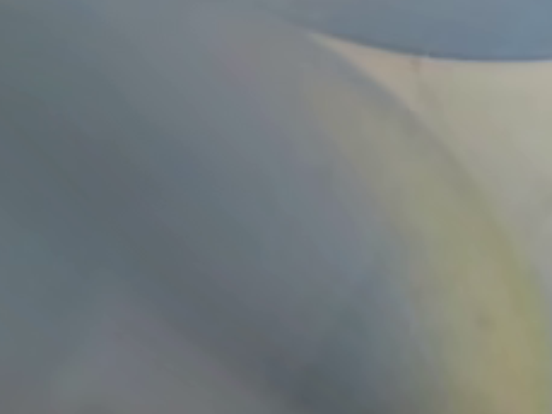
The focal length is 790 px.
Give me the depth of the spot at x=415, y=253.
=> 62 mm.
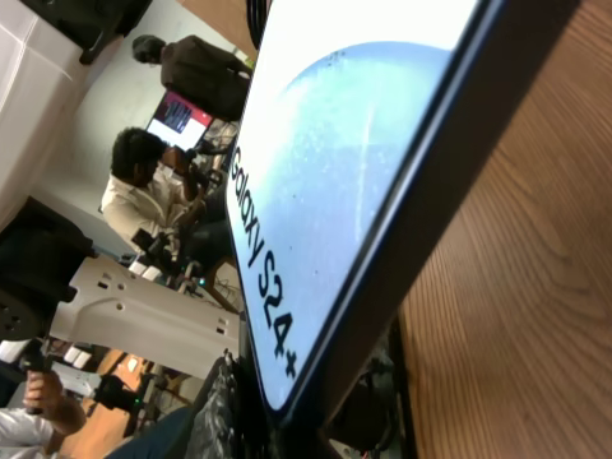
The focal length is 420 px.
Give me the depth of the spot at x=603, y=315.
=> 353 mm.
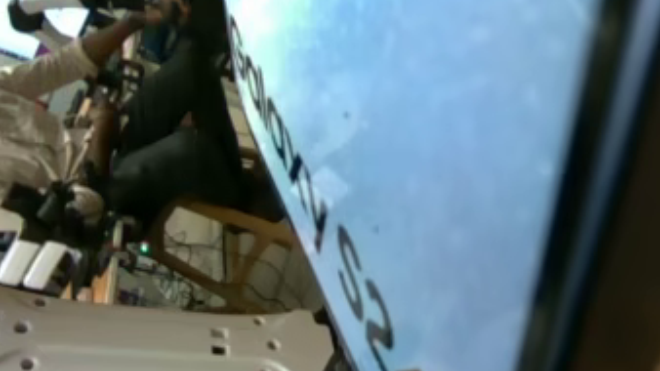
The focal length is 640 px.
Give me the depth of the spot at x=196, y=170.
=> 1942 mm.
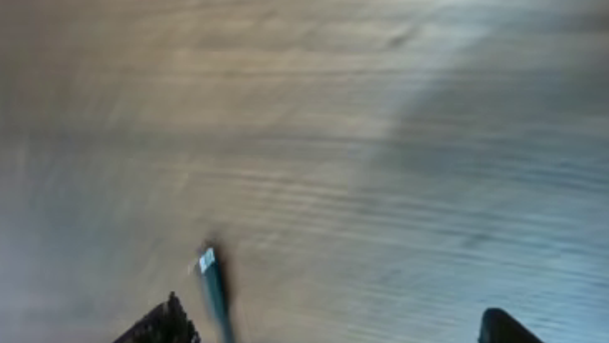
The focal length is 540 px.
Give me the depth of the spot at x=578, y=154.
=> 144 mm.
